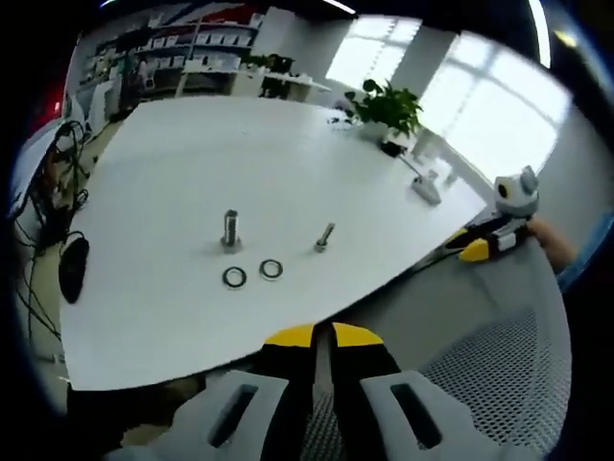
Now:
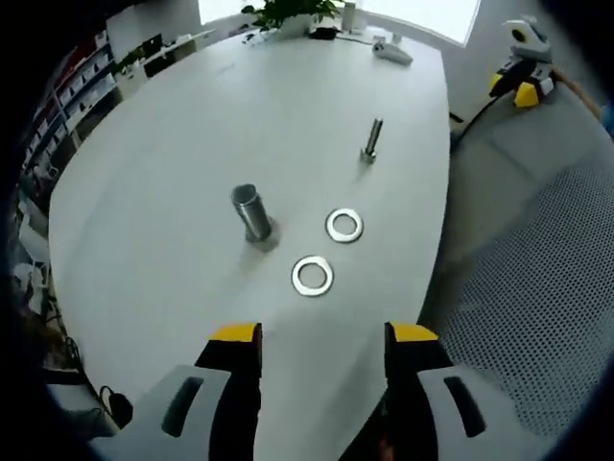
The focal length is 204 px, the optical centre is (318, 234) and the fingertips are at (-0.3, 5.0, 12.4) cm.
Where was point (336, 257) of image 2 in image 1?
[254, 279]
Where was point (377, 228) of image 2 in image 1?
[289, 283]
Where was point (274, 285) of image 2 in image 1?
[212, 270]
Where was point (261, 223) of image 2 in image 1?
[230, 234]
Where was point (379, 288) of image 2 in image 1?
[262, 310]
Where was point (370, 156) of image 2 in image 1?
[321, 247]
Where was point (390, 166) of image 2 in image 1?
[331, 261]
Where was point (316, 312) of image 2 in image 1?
[220, 295]
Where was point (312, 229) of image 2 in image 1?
[255, 259]
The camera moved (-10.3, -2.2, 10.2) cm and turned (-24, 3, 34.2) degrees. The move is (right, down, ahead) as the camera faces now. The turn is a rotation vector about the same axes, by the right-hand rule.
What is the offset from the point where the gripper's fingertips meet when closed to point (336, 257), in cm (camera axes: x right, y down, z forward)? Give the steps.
Same point in image 1: (254, 279)
Lens distortion: small
With the camera's turn undone = (254, 279) rotated by (24, -3, -34.2) degrees = (256, 228)
Shift in x = 256 − 336 = -80 px
Pixels from centre = 256 − 318 = -62 px
Depth = (focal length × move right − pixels from centre × move ahead) ÷ shift = (204 × (-10.3) − (-62) × 10.2) ÷ (-80) = (-2101.2 − (-632.4)) ÷ (-80) = -1468.8 ÷ (-80) = 18.4 cm
Right of the camera = (x − centre x) × depth ÷ focal length = (336 − 318) × 18.4 ÷ 204 = 1.6 cm
Down from the camera = (y − centre y) × depth ÷ focal length = (257 − 234) × 18.4 ÷ 204 = 2.1 cm
Offset = (right, down, depth) − fingertips = (1.6, 2.1, 18.4) − (-0.3, 5.0, 12.4) = (1.9, -2.9, 6.0) cm
Is that point where the fingertips would close? no
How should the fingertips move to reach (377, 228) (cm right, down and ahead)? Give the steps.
Same point in image 1: (289, 283)
Lens distortion: small
With the camera's turn undone = (289, 283) rotated by (24, -3, -34.2) degrees = (287, 212)
Shift in x = 287 − 377 = -90 px
Pixels from centre = 287 − 318 = -31 px
Depth = (focal length × move right − pixels from centre × move ahead) ÷ shift = (204 × (-10.3) − (-31) × 10.2) ÷ (-90) = (-2101.2 − (-316.2)) ÷ (-90) = -1785 ÷ (-90) = 19.8 cm
Right of the camera ≈ 5.9 cm
Down from the camera ≈ -0.6 cm
Offset = (right, down, depth) − fingertips = (5.9, -0.6, 19.8) − (-0.3, 5.0, 12.4) = (6.2, -5.6, 7.4) cm
Is that point where the fingertips would close? no
